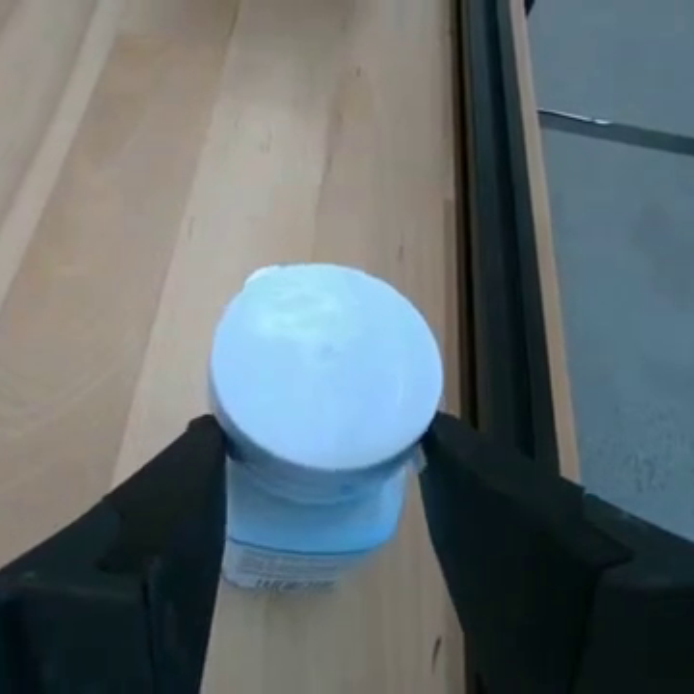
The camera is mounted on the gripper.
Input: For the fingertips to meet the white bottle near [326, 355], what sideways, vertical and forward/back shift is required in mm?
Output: Along the gripper's own axes, the white bottle is offset from the fingertips by 2 mm to the left, 18 mm up and 2 mm back.
